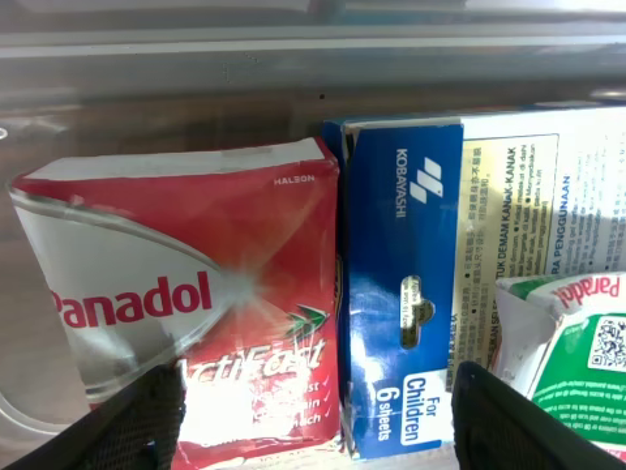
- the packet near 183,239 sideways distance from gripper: left by 2.8 centimeters
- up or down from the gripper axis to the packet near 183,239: up
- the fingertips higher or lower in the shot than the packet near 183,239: lower
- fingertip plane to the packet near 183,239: 1.6 centimeters
